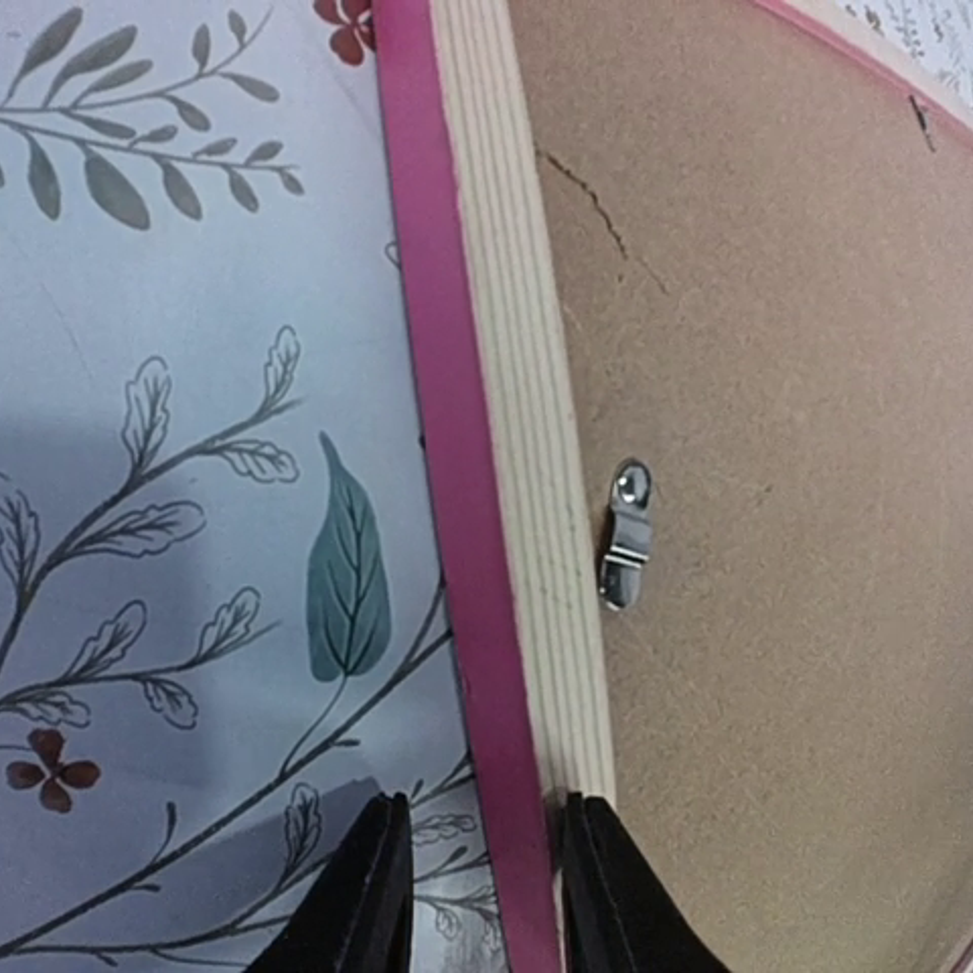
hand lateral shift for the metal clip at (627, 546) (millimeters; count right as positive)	+23
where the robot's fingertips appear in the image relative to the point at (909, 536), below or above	below
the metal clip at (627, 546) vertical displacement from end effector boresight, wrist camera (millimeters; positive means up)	+29
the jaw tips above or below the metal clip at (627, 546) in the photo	below
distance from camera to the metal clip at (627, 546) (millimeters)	111
